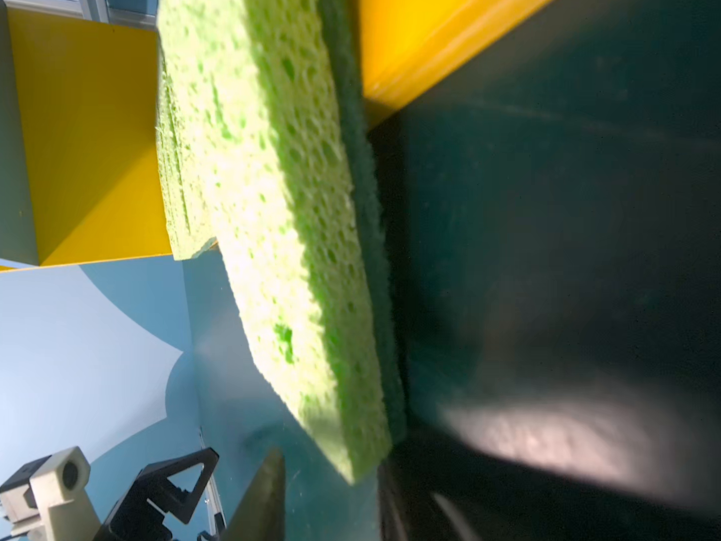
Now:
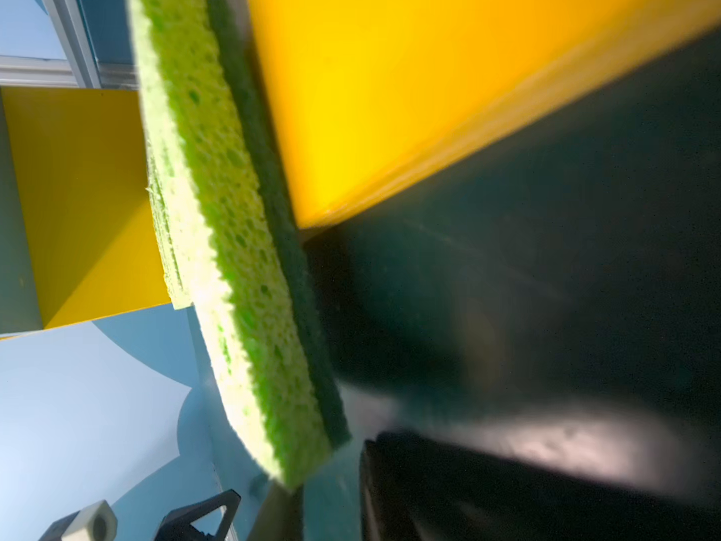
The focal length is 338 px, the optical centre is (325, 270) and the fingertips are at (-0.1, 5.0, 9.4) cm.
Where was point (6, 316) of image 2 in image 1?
[3, 244]
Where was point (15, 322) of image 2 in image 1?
[12, 252]
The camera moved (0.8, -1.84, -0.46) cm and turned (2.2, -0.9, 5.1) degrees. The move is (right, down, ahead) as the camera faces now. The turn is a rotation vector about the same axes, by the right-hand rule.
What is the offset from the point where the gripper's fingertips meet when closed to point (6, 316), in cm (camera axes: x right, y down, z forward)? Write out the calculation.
Match in image 1: (3, 244)
Lens distortion: small, but non-square pixels can throw off triangulation
Estimated depth ≈ 22.0 cm
Right of the camera ≈ -20.9 cm
Down from the camera ≈ 2.8 cm
From the fingertips = (right, down, depth) − fingertips = (-20.9, 2.8, 22.0) − (-0.1, 5.0, 9.4) = (-20.8, -2.2, 12.6) cm
If I closed now, would that point be between the fingertips? no
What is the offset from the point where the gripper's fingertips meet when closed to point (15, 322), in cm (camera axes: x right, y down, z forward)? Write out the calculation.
Match in image 1: (12, 252)
Lens distortion: small, but non-square pixels can throw off triangulation
Estimated depth ≈ 23.1 cm
Right of the camera ≈ -21.3 cm
Down from the camera ≈ 3.4 cm
From the fingertips = (right, down, depth) − fingertips = (-21.3, 3.4, 23.1) − (-0.1, 5.0, 9.4) = (-21.2, -1.6, 13.7) cm
If I closed now, would that point be between the fingertips? no
